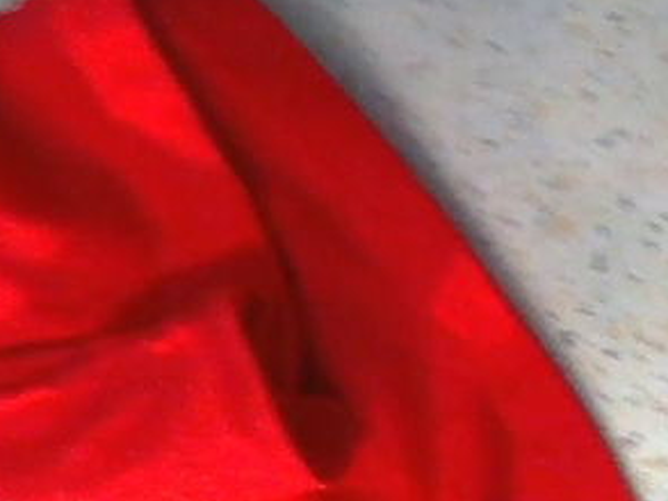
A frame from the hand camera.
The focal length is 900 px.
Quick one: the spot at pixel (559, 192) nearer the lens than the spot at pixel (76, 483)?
yes
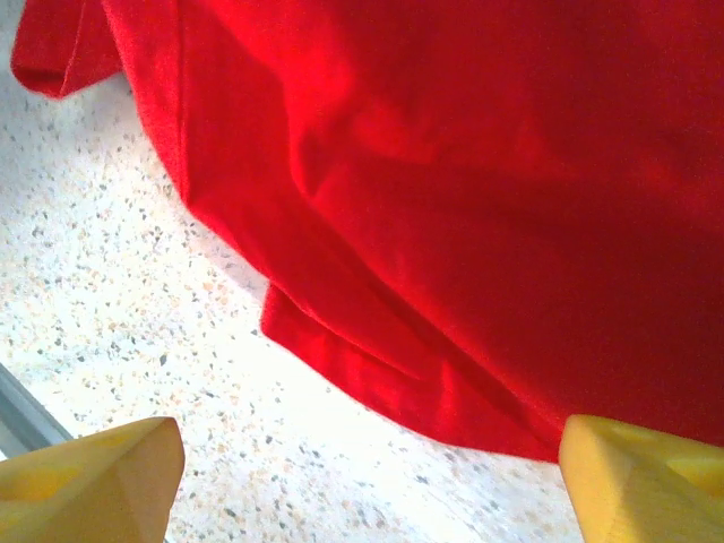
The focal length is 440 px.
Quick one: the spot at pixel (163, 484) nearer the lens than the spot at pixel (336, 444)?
yes
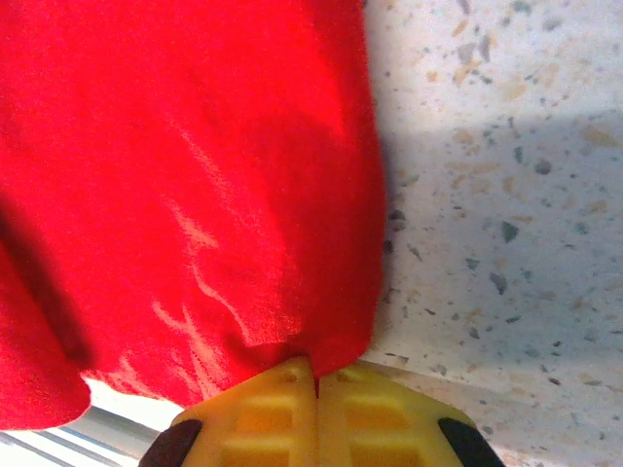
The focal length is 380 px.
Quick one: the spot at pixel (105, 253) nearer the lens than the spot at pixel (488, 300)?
no
